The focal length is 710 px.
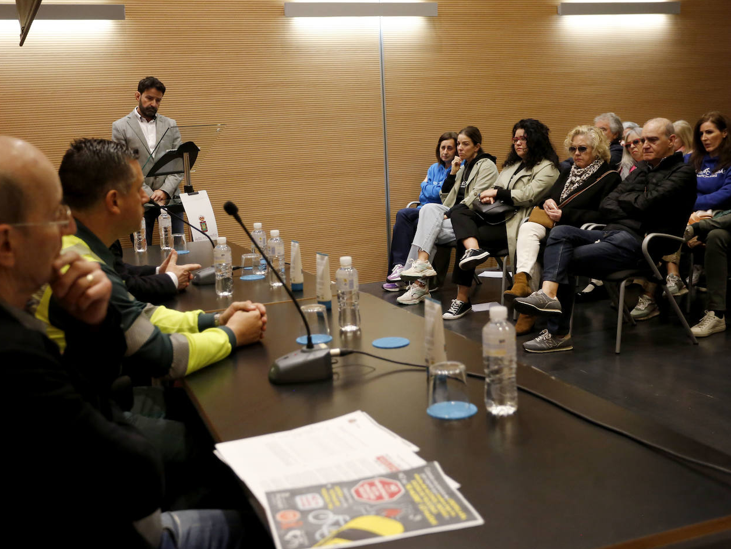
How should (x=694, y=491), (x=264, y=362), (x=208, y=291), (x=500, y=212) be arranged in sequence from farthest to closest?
1. (x=500, y=212)
2. (x=208, y=291)
3. (x=264, y=362)
4. (x=694, y=491)

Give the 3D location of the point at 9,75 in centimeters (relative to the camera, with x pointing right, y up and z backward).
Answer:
(-266, 148, -529)

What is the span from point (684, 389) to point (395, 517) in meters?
2.68

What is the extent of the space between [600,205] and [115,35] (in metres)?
3.85

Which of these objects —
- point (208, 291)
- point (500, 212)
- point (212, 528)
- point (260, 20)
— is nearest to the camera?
point (212, 528)

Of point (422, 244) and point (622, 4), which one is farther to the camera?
point (622, 4)

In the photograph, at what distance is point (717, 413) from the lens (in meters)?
3.00

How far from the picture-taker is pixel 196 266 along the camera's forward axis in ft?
9.38

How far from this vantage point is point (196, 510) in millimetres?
1386

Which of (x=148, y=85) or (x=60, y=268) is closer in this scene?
(x=60, y=268)

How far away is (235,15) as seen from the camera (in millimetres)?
5771

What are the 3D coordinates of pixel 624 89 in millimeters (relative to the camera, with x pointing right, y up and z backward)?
(2561, 1828, -6958)

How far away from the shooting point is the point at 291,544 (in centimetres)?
98

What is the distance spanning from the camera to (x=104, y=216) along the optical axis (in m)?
1.99

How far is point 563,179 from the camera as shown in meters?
4.72

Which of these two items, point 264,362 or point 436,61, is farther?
point 436,61

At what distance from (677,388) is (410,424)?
2.40 metres

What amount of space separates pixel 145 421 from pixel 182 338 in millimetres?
292

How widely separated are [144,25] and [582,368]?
422cm

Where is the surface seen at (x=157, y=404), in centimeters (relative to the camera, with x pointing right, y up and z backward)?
(-63, -40, -216)

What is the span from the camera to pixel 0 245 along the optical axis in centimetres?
102

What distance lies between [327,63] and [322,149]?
731mm

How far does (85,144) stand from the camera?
2.03 metres
